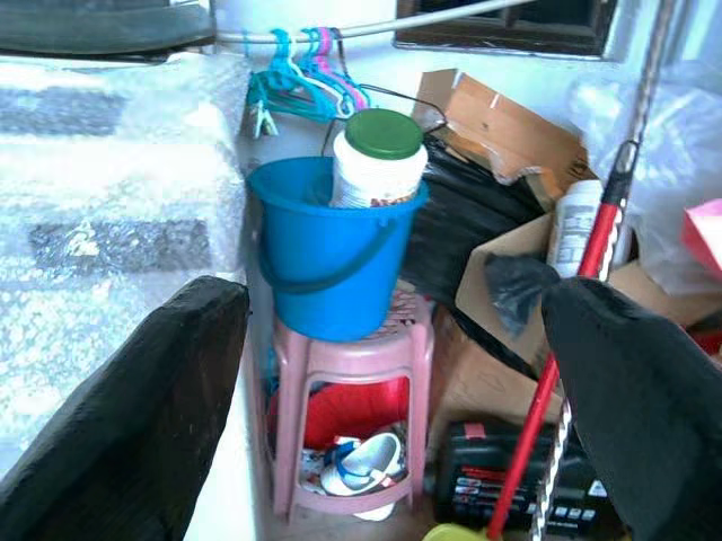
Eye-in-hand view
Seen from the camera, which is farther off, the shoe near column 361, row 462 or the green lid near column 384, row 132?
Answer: shoe
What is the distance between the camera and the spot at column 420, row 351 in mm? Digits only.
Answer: 807
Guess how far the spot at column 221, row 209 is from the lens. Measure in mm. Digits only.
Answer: 405
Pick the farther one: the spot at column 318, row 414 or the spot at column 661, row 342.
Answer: spot at column 318, row 414
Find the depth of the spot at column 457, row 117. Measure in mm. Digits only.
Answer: 863
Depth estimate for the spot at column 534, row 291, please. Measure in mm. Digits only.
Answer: 723
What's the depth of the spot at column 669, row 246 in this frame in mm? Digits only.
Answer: 653
